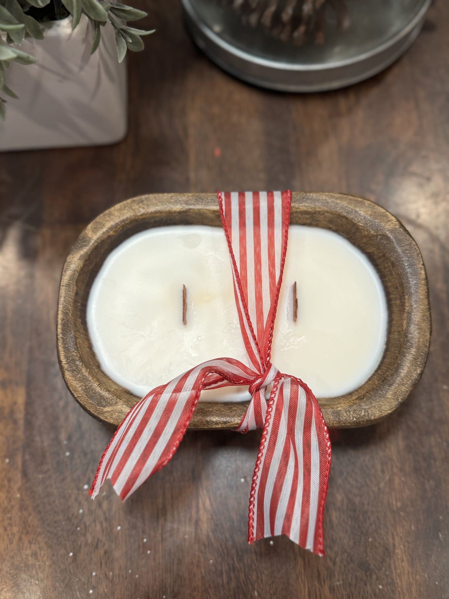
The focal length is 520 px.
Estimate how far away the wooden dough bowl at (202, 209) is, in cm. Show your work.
Opposite edges: (58, 310), (431, 310)
Actual span ≈ 27.0 cm
Apparent span = 431 − 58 = 373 px
Distance from the camera = focal length × actual span / apparent span = 520 × 27.0 / 373 = 37.6 cm
